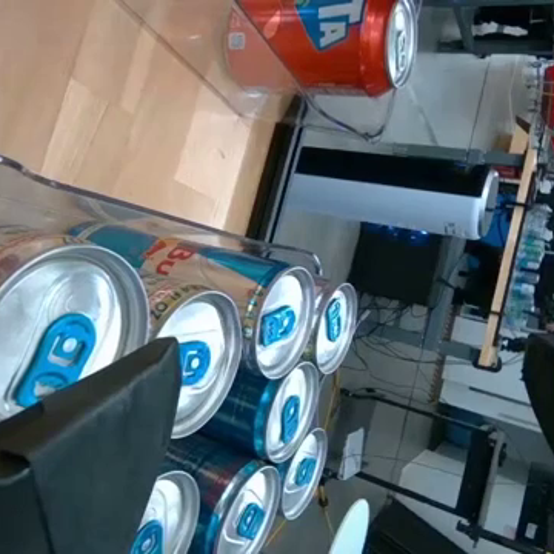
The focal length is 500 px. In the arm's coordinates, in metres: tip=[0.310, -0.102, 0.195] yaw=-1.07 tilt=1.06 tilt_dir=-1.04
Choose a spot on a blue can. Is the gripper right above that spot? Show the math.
Blue can: at (260, 422)
Going straight down, the gripper lands at: (130, 301)
Gap right in the picture: about 0.073 m
Gap up in the picture: about -0.088 m
Picture right, in the arm's axes = (cos(yaw), sin(yaw)) = (cos(-1.07), sin(-1.07)) = (0.480, -0.877)
Picture up, in the arm's axes = (-sin(yaw), cos(yaw)) = (0.877, 0.480)
Move = gap right * picture right + gap up * picture up = 0.073 * (0.480, -0.877) + (-0.088) * (0.877, 0.480) = (-0.042, -0.106) m
New position = tip + move = (0.310, -0.102) + (-0.042, -0.106) = (0.268, -0.208) m
Distance to move = sqrt((-0.042)^2 + (-0.106)^2) = 0.114 m
Lined up (within 0.02 m)? 0.114 >= 0.02, so no
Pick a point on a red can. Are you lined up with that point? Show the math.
Red can: at (342, 40)
Going straight down, the gripper lands at: (130, 301)
Gap right in the picture: about 0.213 m
Gap up in the picture: about 0.089 m
Picture right, in the arm's axes = (cos(yaw), sin(yaw)) = (cos(-1.07), sin(-1.07)) = (0.480, -0.877)
Picture up, in the arm's axes = (-sin(yaw), cos(yaw)) = (0.877, 0.480)
Move = gap right * picture right + gap up * picture up = 0.213 * (0.480, -0.877) + 0.089 * (0.877, 0.480) = (0.180, -0.144) m
New position = tip + move = (0.310, -0.102) + (0.180, -0.144) = (0.490, -0.246) m
Distance to move = sqrt(0.180^2 + (-0.144)^2) = 0.231 m
Lined up (within 0.02 m)? 0.231 >= 0.02, so no
